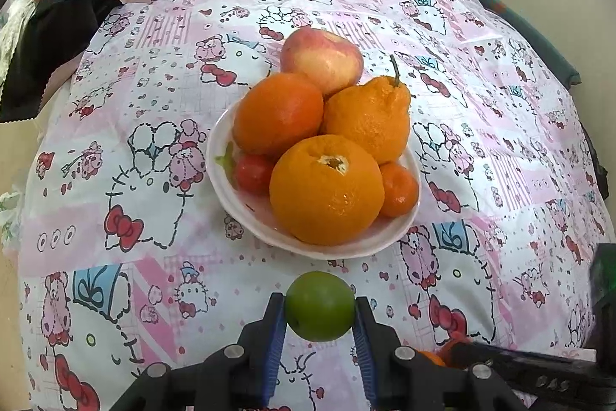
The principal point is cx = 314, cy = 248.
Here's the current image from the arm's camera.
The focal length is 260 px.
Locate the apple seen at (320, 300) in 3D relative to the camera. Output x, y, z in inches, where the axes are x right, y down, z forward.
(0.0, 1.1, 4.2)
